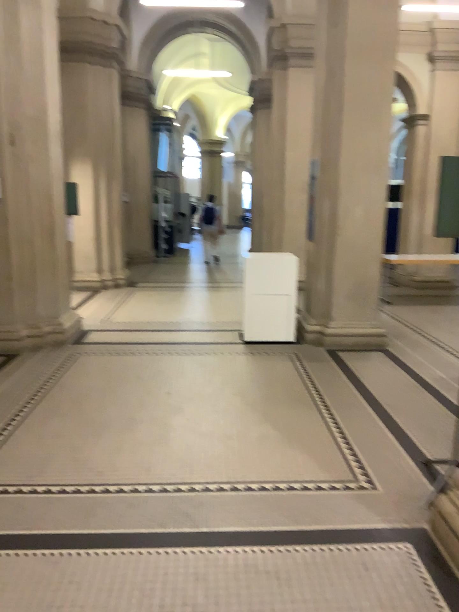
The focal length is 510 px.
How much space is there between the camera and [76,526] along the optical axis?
247 centimetres

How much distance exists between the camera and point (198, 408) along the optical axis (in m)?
3.89

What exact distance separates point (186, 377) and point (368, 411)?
1609 millimetres

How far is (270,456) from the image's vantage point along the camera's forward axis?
3170mm

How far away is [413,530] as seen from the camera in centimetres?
245

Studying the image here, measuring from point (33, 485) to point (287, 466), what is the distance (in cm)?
145

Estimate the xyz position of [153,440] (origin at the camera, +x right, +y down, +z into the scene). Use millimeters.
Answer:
(-500, 931, 3373)

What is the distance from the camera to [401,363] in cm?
495

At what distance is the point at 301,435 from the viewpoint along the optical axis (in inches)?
137

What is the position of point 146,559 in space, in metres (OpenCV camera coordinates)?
(-0.37, 1.16, 2.26)

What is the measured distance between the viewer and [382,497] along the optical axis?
2750mm

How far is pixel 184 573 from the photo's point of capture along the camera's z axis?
2.17 meters

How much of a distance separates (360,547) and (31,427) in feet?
7.64

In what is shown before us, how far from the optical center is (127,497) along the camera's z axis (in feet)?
8.89

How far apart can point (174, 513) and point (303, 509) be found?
0.67 meters

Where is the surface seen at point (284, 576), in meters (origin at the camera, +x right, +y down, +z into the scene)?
(0.24, 1.18, 2.17)
